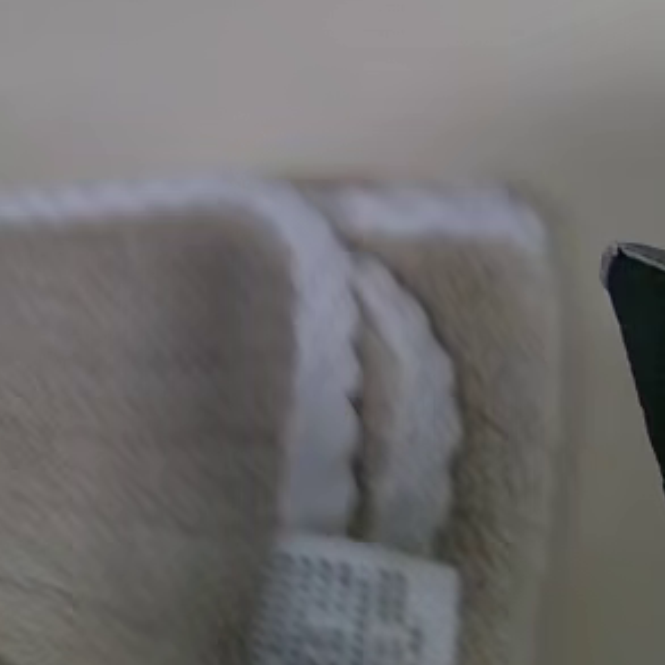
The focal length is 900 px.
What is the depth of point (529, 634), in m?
0.13
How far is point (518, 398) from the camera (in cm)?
15.0
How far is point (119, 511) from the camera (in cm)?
17.3
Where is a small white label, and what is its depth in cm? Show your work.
Pixel: (348, 645)
Opposite edges: (255, 645), (456, 661)
Size in the image = √((456 − 255)² + (661 − 645)²) = 202 px
Physical size ≈ 3.3 cm
Distance from the camera = focal length × physical size ÷ size in the image = 900 × 3.3 ÷ 202 = 14.7 cm
